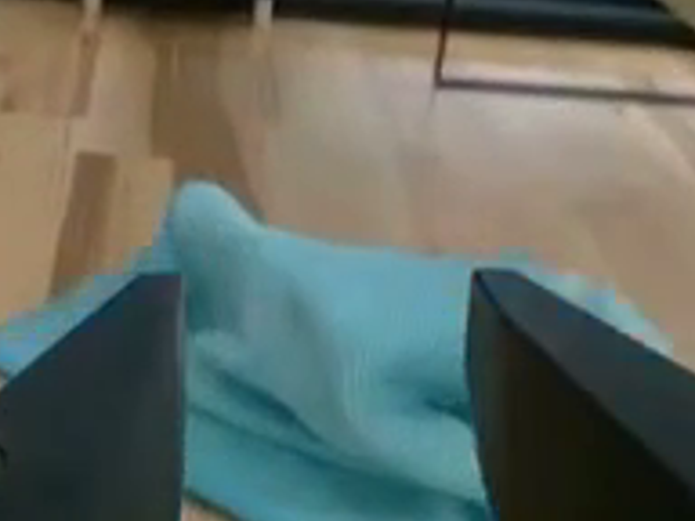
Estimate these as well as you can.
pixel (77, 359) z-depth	8.5 centimeters
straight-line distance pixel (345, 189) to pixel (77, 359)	46.5 centimeters
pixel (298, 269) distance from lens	35.4 centimeters
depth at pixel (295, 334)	34.4 centimeters
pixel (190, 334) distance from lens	39.0 centimeters
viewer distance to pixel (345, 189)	54.8 centimeters
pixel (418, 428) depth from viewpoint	33.4 centimeters
